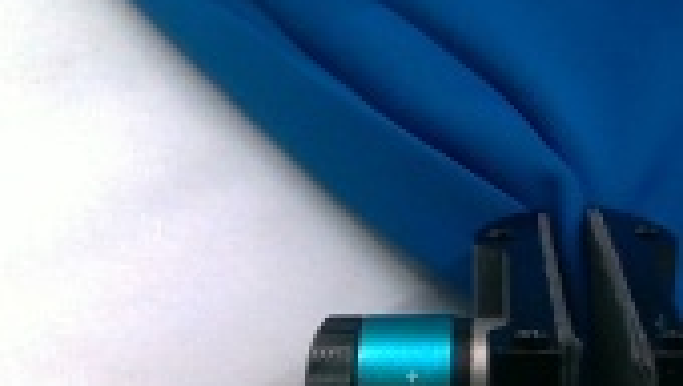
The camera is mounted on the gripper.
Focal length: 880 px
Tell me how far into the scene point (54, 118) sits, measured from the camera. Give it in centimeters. approx. 13.4 centimeters
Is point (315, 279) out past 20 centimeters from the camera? no
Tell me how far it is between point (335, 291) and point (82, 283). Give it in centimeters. approx. 3.3 centimeters
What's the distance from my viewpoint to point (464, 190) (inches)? approx. 4.4 inches
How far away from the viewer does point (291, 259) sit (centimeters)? approx. 12.2 centimeters
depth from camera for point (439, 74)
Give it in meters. approx. 0.126 meters
